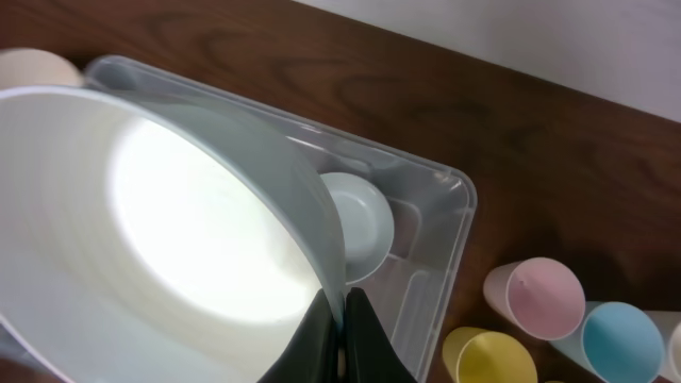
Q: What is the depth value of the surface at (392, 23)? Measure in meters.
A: 0.473 m
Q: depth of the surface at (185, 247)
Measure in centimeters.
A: 14.5 cm
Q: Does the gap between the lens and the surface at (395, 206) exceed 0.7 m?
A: No
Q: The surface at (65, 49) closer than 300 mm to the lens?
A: No
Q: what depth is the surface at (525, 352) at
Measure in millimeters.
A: 324 mm
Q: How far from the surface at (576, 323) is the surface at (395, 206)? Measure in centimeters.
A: 21.8 cm
